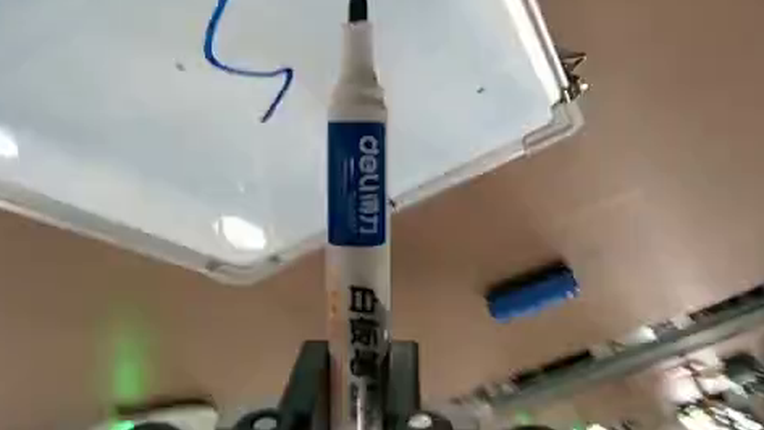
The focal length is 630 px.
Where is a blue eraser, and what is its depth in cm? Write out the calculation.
Pixel: (530, 291)
Endpoints: (488, 308), (573, 278)
Span in the image = √((573 − 488)² + (308 − 278)²) = 90 px
Real span ≈ 10.7 cm
Distance = focal length × real span ÷ span in the image = 630 × 10.7 ÷ 90 = 74.9 cm
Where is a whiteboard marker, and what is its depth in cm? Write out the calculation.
Pixel: (357, 214)
Endpoints: (327, 269), (388, 269)
Span in the image = 388 − 327 = 61 px
Real span ≈ 1.4 cm
Distance = focal length × real span ÷ span in the image = 630 × 1.4 ÷ 61 = 14.5 cm
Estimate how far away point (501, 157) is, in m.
0.443
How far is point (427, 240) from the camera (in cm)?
56.2
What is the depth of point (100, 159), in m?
0.333
